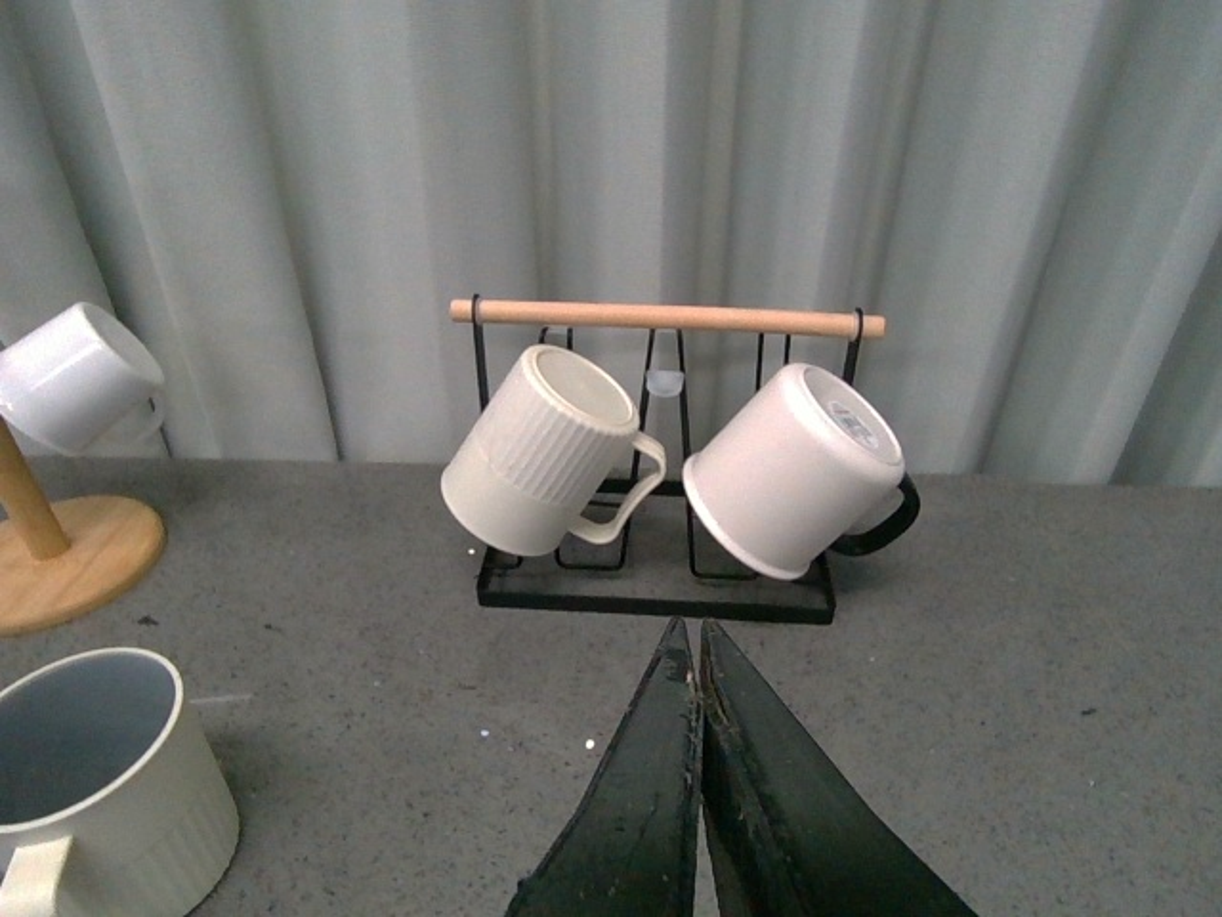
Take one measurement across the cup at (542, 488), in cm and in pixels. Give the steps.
Physical size ~ 11.6 cm
Edges: (501, 549), (616, 382)
Size in pixels = sqrt((616 - 501)**2 + (549 - 382)**2) = 203 px
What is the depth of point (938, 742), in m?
0.40
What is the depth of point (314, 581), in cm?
50.5
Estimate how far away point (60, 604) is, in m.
0.47
